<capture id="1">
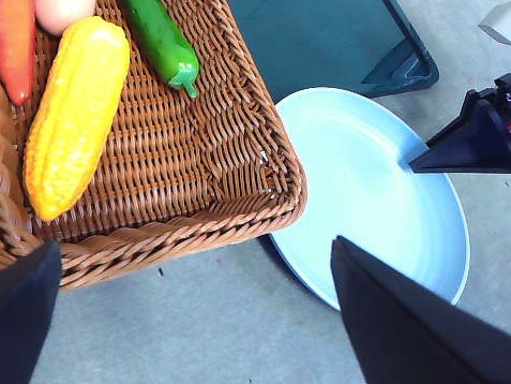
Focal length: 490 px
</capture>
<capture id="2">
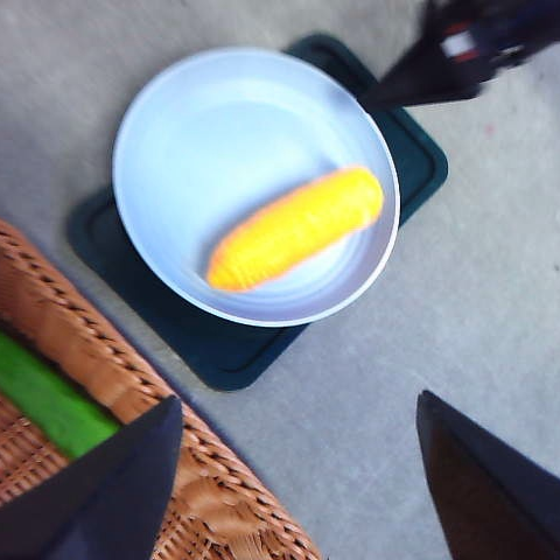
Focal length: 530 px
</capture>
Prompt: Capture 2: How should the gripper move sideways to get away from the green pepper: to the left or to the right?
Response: right

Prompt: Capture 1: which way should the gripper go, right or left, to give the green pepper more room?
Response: right

